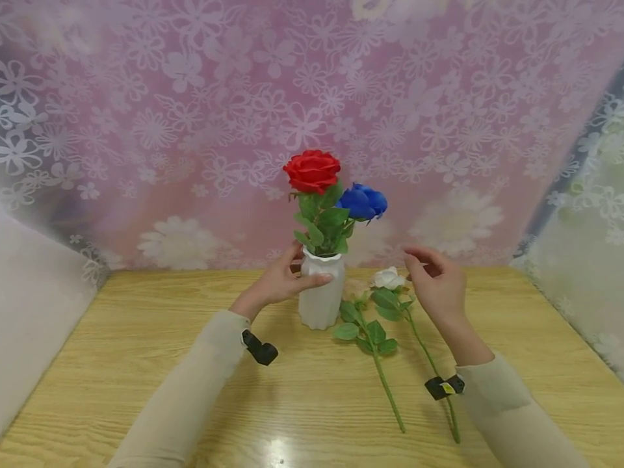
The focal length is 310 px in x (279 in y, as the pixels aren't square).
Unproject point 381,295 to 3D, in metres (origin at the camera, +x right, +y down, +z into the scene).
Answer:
(0.147, 0.146, 0.684)

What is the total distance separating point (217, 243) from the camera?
2.326ft

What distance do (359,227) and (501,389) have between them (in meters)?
0.450

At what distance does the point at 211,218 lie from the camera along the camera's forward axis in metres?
0.657

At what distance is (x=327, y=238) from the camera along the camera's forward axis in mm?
526

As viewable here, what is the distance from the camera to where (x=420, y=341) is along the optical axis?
60.0 cm

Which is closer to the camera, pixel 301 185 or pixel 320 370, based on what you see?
pixel 301 185

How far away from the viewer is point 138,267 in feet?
2.423

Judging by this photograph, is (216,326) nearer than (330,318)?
Yes

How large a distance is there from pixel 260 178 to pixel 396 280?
36.8 centimetres

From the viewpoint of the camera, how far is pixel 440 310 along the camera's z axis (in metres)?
0.440

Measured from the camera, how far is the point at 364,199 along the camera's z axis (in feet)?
1.532

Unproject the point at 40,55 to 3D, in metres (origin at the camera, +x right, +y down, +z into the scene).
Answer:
(-0.374, -0.274, 0.400)

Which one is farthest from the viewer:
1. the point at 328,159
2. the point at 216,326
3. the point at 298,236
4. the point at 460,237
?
the point at 460,237

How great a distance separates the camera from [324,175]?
0.431 m

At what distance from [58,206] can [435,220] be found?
749 millimetres

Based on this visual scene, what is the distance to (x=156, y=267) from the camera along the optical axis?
0.750 meters

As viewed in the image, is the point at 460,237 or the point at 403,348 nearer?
the point at 403,348

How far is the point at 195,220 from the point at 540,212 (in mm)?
738

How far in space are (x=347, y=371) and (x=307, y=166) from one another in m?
0.397

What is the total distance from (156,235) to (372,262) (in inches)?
20.00

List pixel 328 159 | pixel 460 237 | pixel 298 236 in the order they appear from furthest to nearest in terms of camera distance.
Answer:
pixel 460 237
pixel 298 236
pixel 328 159

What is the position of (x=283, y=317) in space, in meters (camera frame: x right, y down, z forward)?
(-0.058, 0.184, 0.621)
